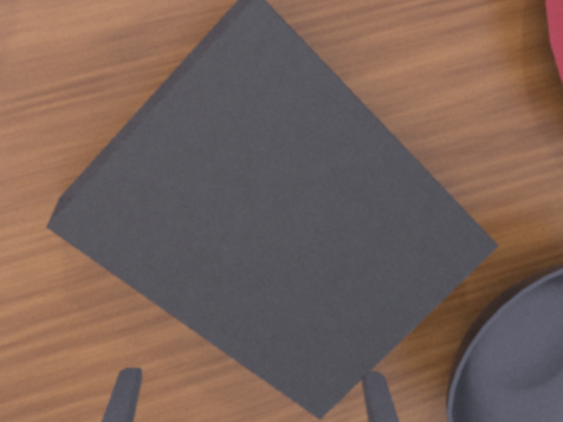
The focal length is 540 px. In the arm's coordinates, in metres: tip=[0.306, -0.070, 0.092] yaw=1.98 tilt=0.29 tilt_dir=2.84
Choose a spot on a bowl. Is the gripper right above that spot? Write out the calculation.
Bowl: pixel (550, 370)
Spot straight below the gripper: (205, 208)
Gap right in the image: about 0.240 m
Gap up in the image: about -0.147 m
Image right, in the arm's axes = (cos(yaw), sin(yaw)) = (cos(1.98), sin(1.98)) = (-0.398, 0.917)
Image up, in the arm's axes = (-sin(yaw), cos(yaw)) = (-0.917, -0.398)
Move = gap right * image right + gap up * image up = 0.240 * (-0.398, 0.917) + (-0.147) * (-0.917, -0.398) = (0.039, 0.279) m
New position = tip + move = (0.306, -0.070) + (0.039, 0.279) = (0.345, 0.209) m
Distance to move = sqrt(0.039^2 + 0.279^2) = 0.282 m
Lined up (within 0.02 m)? 0.282 >= 0.02, so no
